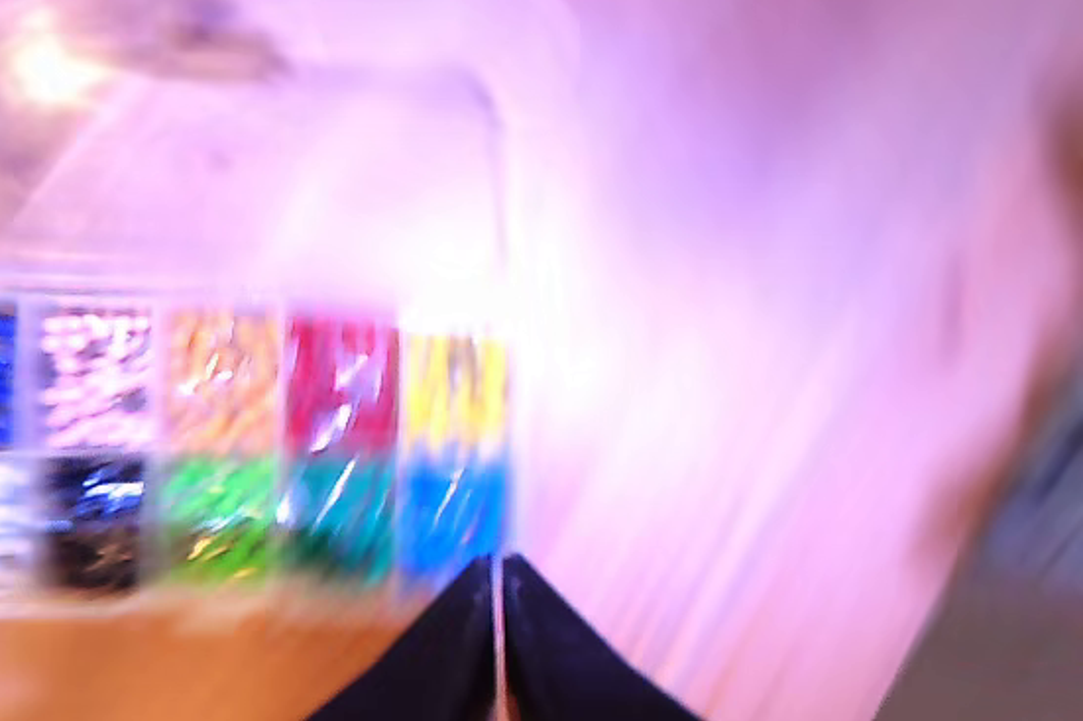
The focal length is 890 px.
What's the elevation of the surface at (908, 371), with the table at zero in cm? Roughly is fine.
0 cm

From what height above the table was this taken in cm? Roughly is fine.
20 cm

